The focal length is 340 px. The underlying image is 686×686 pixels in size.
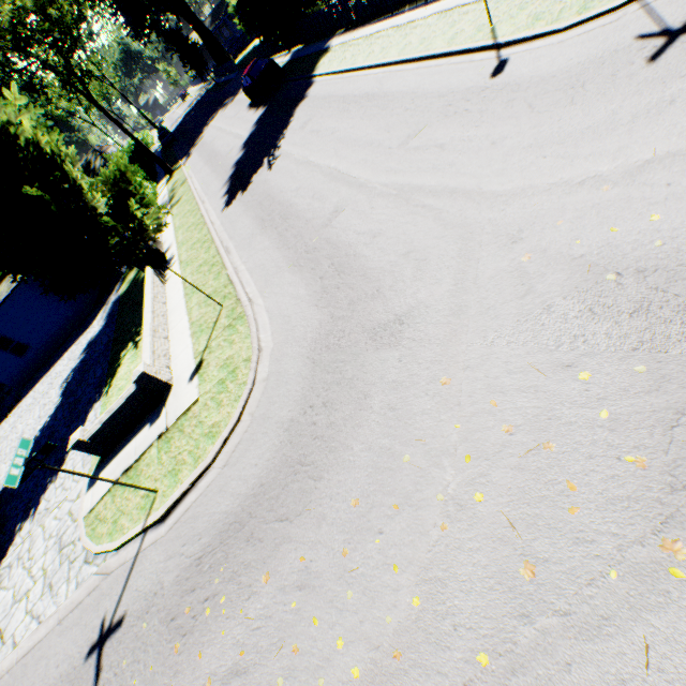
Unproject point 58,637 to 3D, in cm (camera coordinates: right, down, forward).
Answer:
(-555, 574, 669)

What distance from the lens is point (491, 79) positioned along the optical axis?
7781mm

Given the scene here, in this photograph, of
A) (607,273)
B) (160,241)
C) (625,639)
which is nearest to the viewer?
(625,639)

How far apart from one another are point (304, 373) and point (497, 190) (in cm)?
464

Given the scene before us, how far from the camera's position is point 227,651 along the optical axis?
449cm

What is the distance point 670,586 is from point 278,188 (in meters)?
13.3

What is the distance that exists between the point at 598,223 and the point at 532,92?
395cm

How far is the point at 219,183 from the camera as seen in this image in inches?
719

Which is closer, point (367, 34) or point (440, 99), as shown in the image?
point (440, 99)

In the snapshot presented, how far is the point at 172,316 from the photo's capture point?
38.9 feet

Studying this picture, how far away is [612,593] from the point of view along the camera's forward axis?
110 inches

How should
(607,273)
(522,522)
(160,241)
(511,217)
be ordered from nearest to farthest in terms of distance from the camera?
(522,522), (607,273), (511,217), (160,241)

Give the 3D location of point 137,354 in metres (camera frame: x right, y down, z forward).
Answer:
(-7.34, 0.40, 12.27)

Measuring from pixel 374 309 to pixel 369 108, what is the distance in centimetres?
867

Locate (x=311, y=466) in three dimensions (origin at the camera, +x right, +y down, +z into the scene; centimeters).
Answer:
(-48, 188, 520)

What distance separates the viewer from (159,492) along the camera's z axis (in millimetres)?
7027

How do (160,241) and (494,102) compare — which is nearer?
(494,102)

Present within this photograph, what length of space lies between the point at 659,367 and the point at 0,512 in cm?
1867

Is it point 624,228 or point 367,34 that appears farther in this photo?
point 367,34

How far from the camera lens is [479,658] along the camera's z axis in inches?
120

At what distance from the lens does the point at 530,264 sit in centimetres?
477

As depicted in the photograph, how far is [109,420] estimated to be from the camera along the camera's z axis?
892 cm

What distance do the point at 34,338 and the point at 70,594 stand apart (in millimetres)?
19353
